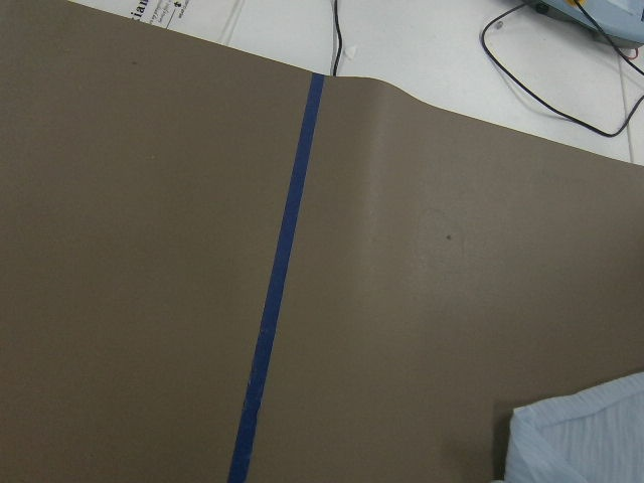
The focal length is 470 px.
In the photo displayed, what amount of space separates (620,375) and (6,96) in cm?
47.2

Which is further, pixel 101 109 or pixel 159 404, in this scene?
pixel 101 109

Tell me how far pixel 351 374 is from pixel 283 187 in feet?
0.447

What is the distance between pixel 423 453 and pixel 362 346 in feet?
0.243

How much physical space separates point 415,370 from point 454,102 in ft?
1.149

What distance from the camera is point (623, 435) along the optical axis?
12.79 inches

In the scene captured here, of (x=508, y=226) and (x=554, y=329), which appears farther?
(x=508, y=226)

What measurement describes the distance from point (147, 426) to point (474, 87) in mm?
495

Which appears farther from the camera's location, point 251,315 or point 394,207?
point 394,207

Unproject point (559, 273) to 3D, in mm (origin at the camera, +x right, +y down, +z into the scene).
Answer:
(183, 22, 361)

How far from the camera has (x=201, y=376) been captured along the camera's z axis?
10.88 inches

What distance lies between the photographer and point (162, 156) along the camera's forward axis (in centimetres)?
32.0

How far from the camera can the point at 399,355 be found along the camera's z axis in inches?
12.16

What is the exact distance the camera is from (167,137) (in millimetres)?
326

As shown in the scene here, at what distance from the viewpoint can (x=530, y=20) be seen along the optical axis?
0.616 meters

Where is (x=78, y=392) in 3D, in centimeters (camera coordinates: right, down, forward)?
(-13.5, 8.3, 25.9)

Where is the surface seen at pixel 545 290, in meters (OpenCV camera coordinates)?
(0.168, 0.035, 0.353)

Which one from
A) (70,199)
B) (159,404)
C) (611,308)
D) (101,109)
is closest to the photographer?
(159,404)

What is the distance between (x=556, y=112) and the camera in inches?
22.38

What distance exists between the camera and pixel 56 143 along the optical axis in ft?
1.006

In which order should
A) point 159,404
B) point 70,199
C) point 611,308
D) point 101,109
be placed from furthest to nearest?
point 611,308 > point 101,109 > point 70,199 > point 159,404

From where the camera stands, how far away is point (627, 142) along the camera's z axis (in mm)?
580

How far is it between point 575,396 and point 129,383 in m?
0.294
